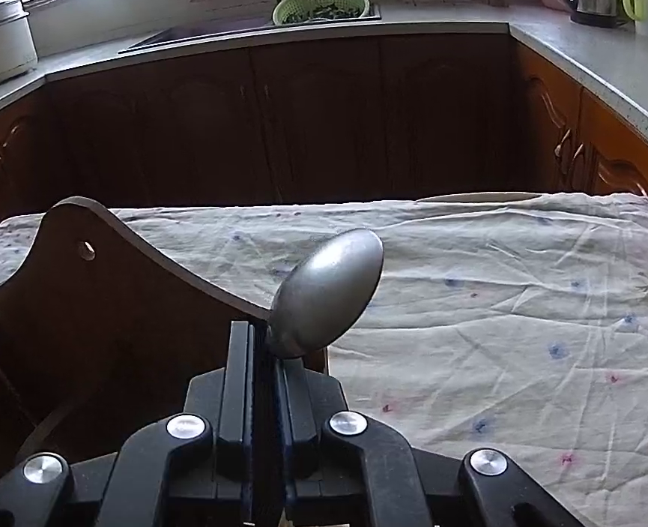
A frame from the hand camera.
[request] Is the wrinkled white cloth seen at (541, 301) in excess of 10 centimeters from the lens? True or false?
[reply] True.
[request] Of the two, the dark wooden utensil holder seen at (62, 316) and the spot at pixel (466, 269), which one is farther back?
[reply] spot at pixel (466, 269)
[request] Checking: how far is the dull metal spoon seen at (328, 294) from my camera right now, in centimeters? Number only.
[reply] 10.3
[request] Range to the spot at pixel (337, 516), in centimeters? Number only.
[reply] 7.4
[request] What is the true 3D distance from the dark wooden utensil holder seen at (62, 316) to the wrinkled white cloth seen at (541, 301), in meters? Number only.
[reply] 0.314
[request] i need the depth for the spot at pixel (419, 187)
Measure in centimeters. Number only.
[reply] 133.7
